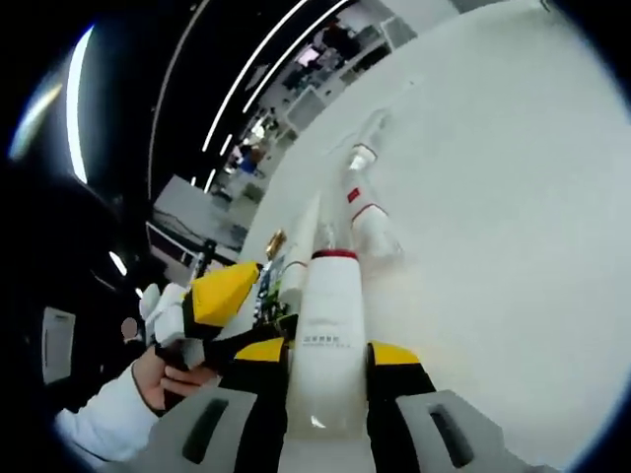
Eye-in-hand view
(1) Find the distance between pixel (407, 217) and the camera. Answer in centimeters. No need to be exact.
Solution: around 17 cm
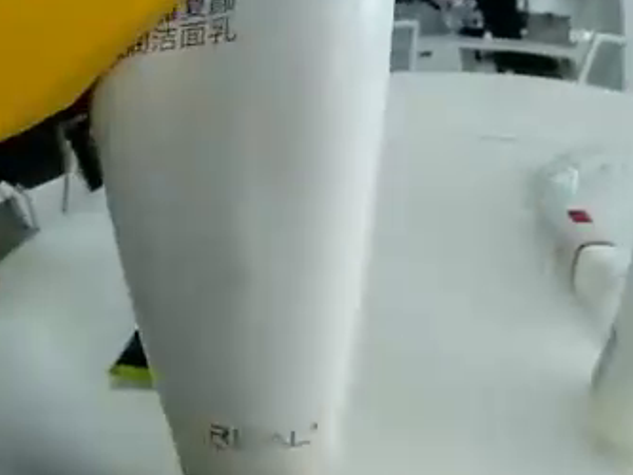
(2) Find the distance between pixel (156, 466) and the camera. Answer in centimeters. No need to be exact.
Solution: around 14 cm
